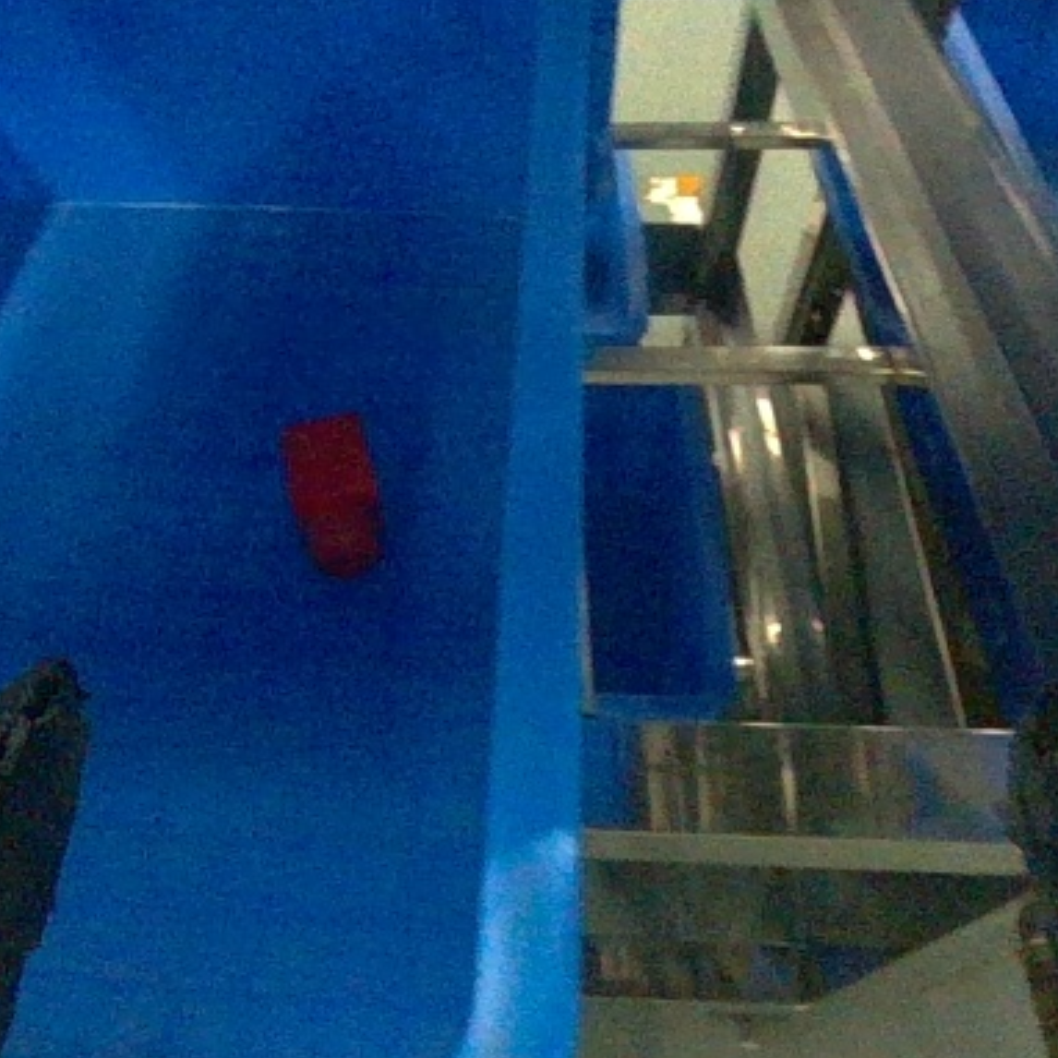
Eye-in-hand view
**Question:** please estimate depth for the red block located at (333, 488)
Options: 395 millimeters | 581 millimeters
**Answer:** 395 millimeters

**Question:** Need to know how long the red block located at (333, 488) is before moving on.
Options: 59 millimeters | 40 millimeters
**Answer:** 59 millimeters

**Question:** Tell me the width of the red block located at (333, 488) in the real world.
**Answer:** 30 millimeters

